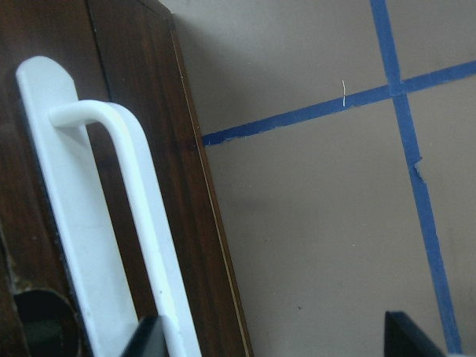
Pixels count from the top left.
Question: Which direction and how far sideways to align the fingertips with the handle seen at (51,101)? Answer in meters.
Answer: Probably 0.087 meters left.

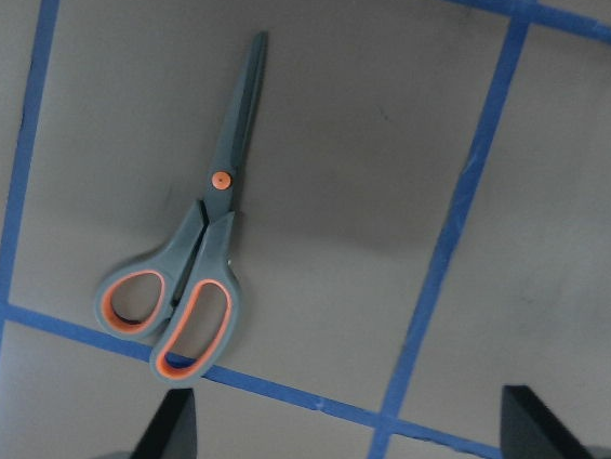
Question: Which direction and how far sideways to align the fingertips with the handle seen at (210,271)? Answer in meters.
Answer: Probably 0.065 meters left.

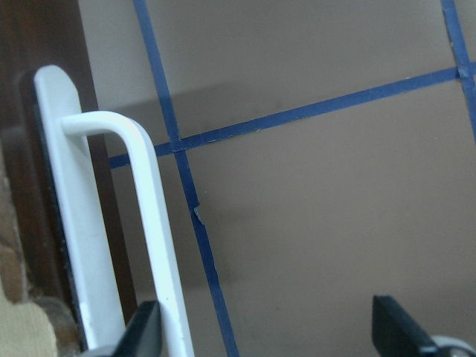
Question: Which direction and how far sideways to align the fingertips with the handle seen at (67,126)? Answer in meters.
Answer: Probably 0.079 meters left.

